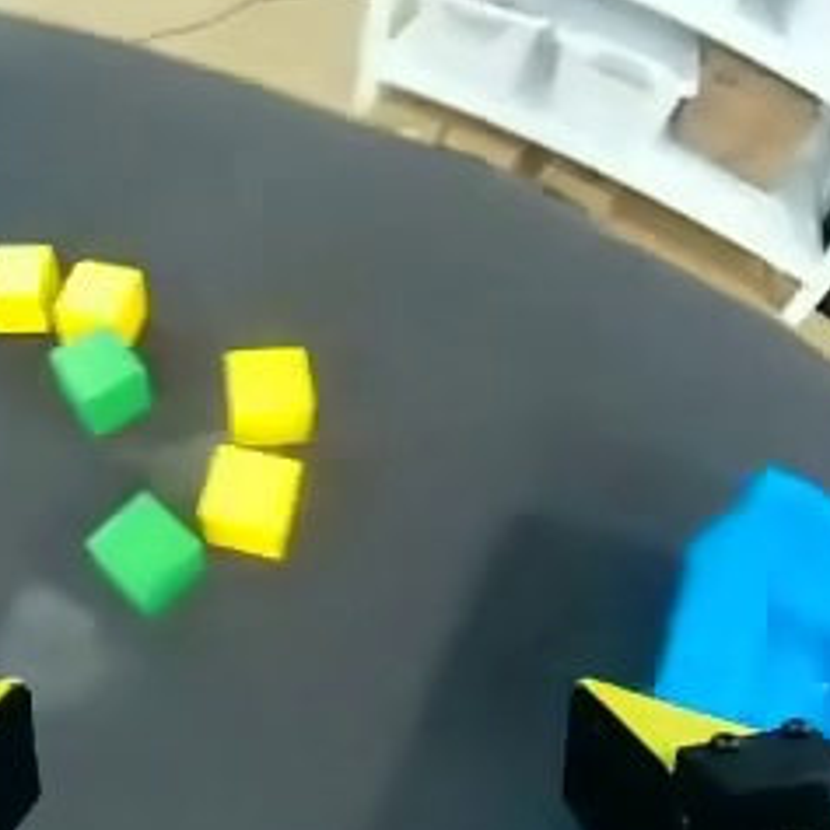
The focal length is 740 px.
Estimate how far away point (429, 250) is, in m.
0.378
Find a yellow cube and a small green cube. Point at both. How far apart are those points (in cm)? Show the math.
Yellow cube: pixel (246, 509), depth ≈ 26.3 cm
Small green cube: pixel (145, 548), depth ≈ 25.2 cm
Offset across the image ≈ 3.7 cm
Depth offset = 26.3 - 25.2 = 1.1 cm
Distance = sqrt(offset across the image^2 + depth offset^2) = sqrt(3.7^2 + 1.1^2) = 3.9 cm
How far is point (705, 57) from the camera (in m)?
1.230
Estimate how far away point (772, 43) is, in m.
1.014
